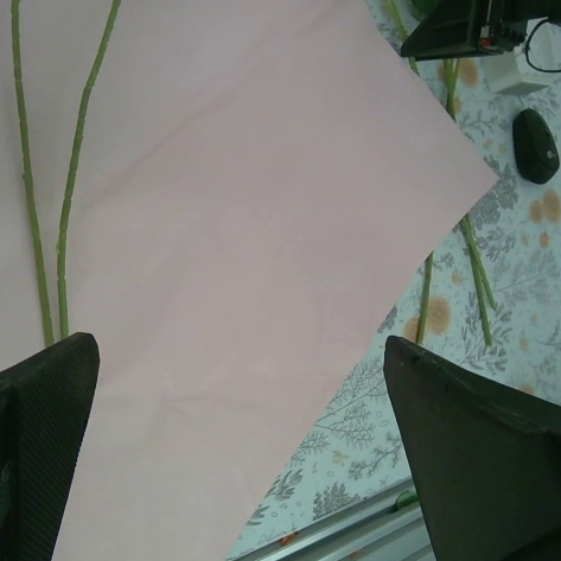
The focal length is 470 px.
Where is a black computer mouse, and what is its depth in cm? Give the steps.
Location: (536, 151)
Endpoints: (526, 109), (542, 183)
Apparent size = sqrt((542 - 526)**2 + (183 - 109)**2) = 76 px
Physical size ~ 9.7 cm
Depth = focal length * physical size / apparent size = 470 * 9.7 / 76 = 60.0 cm
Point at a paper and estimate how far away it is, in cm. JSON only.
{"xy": [275, 174], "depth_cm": 40.8}
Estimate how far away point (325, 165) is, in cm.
43.6
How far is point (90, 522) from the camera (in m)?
0.315
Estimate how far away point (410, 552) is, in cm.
45.0
